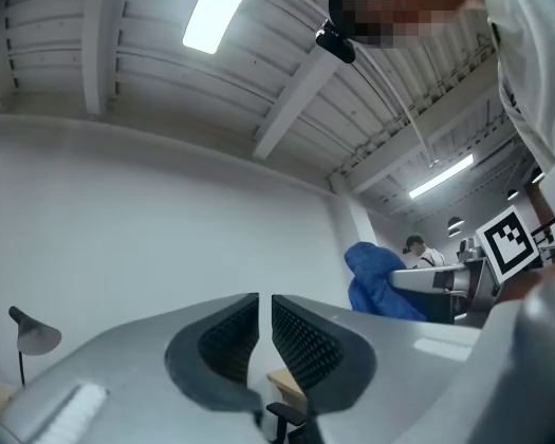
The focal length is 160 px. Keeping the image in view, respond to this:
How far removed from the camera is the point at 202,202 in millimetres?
1087

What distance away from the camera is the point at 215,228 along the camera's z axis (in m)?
1.07

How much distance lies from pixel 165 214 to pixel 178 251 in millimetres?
266

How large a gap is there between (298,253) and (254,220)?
0.48m

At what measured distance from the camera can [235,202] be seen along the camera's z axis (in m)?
1.23

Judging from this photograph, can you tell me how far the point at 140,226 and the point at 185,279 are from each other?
0.45 meters

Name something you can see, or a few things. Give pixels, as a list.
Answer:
- blue cloth (378, 281)

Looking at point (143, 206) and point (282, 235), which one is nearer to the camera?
point (143, 206)

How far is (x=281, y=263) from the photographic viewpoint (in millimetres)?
1249

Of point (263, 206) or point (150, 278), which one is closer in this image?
point (150, 278)

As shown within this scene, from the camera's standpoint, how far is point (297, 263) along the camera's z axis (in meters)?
1.33

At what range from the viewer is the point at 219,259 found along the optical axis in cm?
102.1

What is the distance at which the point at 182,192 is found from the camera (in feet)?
3.38

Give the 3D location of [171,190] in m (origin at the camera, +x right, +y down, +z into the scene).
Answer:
(-0.747, -0.222, 0.994)

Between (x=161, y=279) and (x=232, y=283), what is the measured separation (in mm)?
449

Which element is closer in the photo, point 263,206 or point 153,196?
point 153,196

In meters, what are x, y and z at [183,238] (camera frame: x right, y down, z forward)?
(-0.610, 0.107, 0.941)

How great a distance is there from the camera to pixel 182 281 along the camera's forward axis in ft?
2.80
